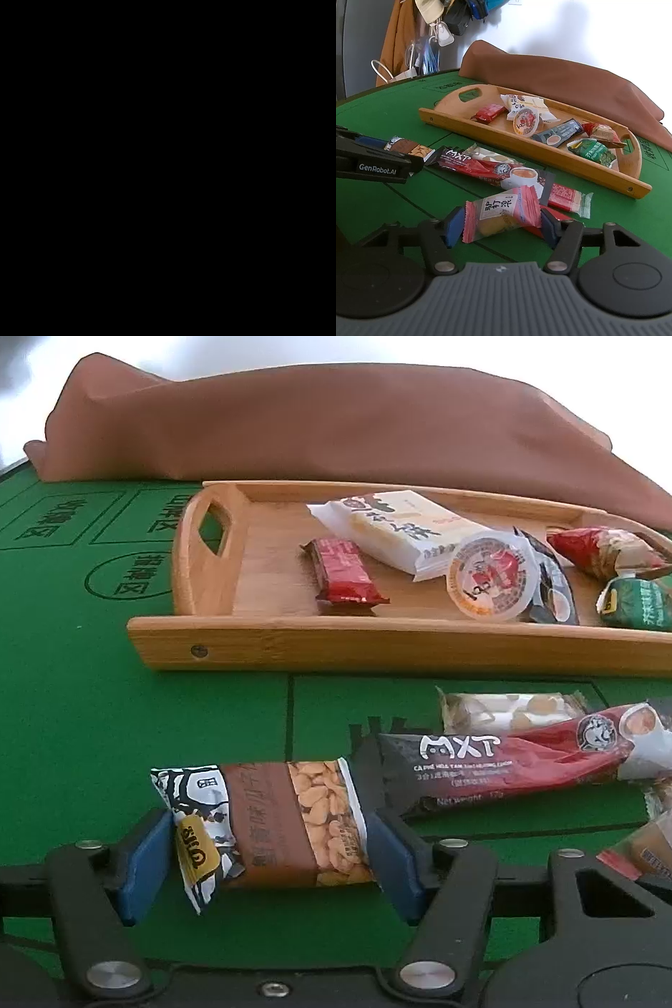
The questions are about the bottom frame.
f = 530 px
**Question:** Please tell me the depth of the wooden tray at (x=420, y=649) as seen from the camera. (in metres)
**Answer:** 0.243

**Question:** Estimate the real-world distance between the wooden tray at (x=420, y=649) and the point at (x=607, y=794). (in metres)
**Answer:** 0.106

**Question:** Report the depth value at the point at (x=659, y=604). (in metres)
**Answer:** 0.284

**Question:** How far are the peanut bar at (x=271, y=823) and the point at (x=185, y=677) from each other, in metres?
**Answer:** 0.114

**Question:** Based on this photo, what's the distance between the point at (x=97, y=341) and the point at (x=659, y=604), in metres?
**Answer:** 1.063

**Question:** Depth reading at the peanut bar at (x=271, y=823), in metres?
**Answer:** 0.147

